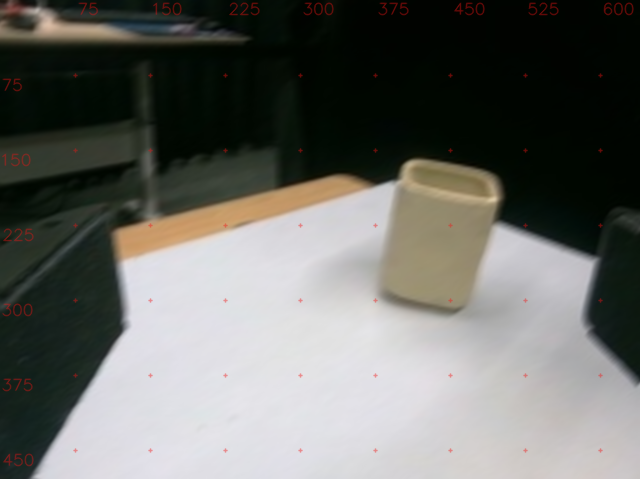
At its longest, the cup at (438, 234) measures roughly 13.0 cm.
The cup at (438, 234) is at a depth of 40.8 cm.
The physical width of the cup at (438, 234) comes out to 7.8 cm.
